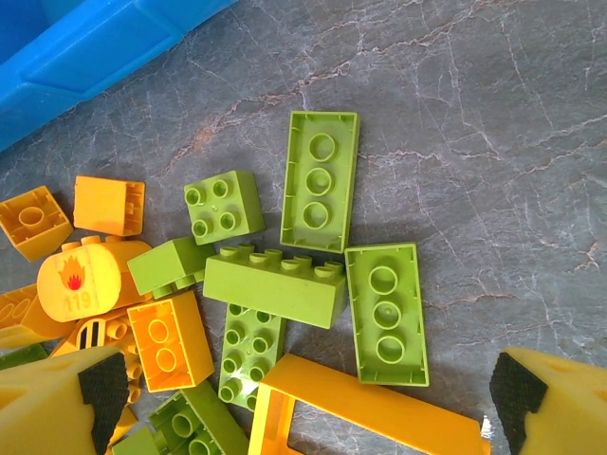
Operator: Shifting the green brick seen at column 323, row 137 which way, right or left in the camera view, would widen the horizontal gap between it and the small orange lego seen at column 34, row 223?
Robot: right
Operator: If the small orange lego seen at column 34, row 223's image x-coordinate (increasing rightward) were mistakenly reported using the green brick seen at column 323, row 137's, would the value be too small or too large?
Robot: too large
